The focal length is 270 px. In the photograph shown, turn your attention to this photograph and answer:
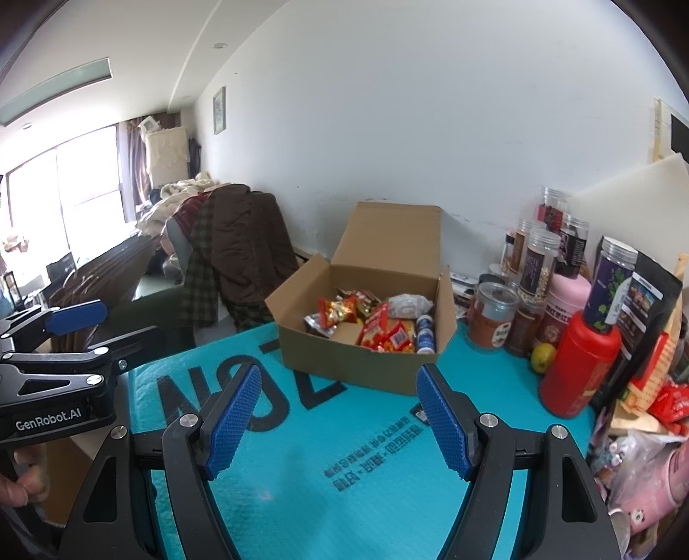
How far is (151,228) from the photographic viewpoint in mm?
1503

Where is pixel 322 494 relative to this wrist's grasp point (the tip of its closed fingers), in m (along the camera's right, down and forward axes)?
(-0.021, 0.187, 0.103)

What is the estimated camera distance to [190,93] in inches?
70.21

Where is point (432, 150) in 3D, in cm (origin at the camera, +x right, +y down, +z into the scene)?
(24.1, -37.1, 58.4)

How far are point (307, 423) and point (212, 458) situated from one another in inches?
11.33

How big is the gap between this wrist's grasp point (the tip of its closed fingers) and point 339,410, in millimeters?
248

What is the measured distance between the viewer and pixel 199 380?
373mm

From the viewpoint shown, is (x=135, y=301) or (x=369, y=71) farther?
(x=135, y=301)

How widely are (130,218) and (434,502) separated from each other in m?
3.77

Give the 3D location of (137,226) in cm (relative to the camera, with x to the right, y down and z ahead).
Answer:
(-151.6, -50.3, 151.6)

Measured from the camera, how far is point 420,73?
499 millimetres

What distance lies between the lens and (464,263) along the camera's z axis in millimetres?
633

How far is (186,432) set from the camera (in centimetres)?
6.6

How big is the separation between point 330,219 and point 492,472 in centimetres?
101.7

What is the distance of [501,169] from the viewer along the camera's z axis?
46.9cm

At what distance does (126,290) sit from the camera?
908 mm

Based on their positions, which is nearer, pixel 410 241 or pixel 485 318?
pixel 485 318

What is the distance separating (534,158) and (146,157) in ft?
11.33

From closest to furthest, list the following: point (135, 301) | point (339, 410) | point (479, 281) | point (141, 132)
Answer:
point (339, 410)
point (479, 281)
point (135, 301)
point (141, 132)

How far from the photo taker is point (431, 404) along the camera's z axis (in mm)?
95

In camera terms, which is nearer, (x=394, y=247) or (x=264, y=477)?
(x=264, y=477)

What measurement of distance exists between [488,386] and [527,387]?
0.08 m

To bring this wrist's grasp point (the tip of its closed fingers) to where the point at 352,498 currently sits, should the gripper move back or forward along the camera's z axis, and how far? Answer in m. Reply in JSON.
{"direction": "forward", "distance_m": 0.098}

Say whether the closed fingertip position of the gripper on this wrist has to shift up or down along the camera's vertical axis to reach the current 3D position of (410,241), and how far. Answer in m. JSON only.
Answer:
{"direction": "up", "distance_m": 0.155}

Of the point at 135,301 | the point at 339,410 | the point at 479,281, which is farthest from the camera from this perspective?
the point at 135,301

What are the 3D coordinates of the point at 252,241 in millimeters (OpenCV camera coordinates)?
(-321, -194, 930)

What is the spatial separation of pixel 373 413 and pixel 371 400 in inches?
0.97
